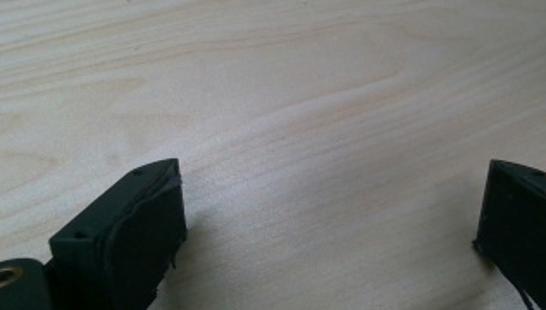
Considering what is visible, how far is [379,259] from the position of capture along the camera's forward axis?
3.90 inches

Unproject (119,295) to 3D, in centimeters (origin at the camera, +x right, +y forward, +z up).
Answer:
(-2.6, 6.4, -2.4)

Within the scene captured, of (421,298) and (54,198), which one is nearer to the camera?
(421,298)

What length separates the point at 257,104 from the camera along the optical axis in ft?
0.42

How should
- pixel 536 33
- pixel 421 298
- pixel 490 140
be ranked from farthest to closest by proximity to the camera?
pixel 536 33 > pixel 490 140 > pixel 421 298

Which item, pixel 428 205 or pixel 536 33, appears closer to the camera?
pixel 428 205

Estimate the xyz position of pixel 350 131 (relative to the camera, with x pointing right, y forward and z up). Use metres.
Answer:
(0.025, 0.119, 0.007)

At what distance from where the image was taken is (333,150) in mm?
116

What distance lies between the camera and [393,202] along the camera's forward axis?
10.7 cm

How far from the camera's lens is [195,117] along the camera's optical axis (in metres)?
0.13

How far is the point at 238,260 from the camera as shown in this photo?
0.10 m

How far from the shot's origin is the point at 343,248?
0.332 feet

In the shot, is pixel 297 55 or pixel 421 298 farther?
pixel 297 55

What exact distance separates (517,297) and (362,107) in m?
0.07

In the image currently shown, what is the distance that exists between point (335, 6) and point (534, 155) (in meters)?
0.09

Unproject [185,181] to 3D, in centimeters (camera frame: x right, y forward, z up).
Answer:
(-2.6, 11.5, -0.8)

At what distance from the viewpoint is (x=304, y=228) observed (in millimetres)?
105

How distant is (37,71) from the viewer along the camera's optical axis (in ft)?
0.46

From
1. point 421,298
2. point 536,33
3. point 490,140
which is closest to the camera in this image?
point 421,298

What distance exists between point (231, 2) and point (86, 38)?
5.7 cm

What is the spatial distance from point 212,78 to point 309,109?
0.04 metres

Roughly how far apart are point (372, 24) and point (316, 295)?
10.2 cm
